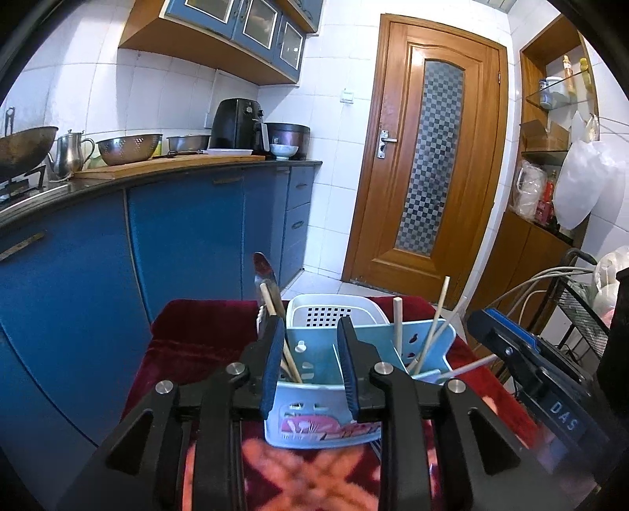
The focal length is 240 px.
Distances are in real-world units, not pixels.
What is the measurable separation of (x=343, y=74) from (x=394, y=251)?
122.0 cm

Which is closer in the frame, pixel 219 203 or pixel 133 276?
pixel 133 276

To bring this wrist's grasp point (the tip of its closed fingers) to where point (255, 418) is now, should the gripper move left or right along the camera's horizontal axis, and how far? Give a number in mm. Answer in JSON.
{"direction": "left", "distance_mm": 19}

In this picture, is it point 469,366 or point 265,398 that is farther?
point 469,366

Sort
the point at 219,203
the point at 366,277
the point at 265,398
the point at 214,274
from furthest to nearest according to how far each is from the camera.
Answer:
1. the point at 366,277
2. the point at 214,274
3. the point at 219,203
4. the point at 265,398

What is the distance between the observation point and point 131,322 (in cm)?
46.7

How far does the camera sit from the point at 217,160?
0.617 m

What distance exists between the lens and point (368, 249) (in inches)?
62.38

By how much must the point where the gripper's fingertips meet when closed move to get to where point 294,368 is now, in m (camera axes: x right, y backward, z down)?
(-0.016, -0.051, 0.050)

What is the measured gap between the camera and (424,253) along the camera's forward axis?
4.856ft

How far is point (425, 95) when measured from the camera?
109.1 centimetres

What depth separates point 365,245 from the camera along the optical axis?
158.0 cm

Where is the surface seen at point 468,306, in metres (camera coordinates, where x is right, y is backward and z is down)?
(1.019, -1.348, 0.291)

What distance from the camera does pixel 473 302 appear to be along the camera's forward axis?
4.216ft

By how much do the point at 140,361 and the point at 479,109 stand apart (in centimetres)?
197.7

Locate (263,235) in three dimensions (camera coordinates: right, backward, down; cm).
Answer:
(-22.7, -107.7, -12.3)

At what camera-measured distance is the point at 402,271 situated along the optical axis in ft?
5.077

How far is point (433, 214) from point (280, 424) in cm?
148.6

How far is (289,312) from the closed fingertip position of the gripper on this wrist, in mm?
194

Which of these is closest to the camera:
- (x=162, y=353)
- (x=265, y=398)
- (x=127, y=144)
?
(x=265, y=398)

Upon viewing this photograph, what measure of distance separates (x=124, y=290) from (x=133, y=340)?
14.8 centimetres

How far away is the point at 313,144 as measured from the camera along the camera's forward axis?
143.5 centimetres

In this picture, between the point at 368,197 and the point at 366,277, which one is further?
the point at 366,277

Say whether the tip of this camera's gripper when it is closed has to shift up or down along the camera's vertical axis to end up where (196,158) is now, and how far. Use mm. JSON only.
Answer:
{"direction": "up", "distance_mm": 310}

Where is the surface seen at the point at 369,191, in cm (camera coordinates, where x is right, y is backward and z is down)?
(34.6, -143.6, -44.4)

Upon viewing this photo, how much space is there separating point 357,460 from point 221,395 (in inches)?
9.20

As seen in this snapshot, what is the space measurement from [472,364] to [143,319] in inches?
27.09
